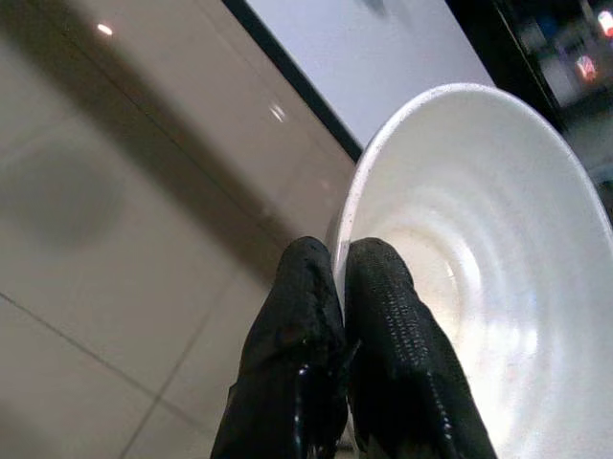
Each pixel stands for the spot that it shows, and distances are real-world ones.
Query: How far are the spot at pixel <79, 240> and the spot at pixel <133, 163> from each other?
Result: approx. 22.4 cm
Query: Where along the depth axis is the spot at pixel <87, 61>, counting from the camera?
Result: approx. 93.6 cm
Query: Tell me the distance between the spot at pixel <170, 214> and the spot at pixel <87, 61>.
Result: approx. 42.0 cm
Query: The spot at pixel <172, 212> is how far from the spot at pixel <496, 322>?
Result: approx. 90.0 cm
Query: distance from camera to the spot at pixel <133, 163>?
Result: approx. 93.2 cm
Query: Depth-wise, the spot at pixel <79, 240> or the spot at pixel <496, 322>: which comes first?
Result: the spot at pixel <496, 322>
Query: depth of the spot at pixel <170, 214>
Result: approx. 95.2 cm
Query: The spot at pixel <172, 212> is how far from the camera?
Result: approx. 96.0 cm
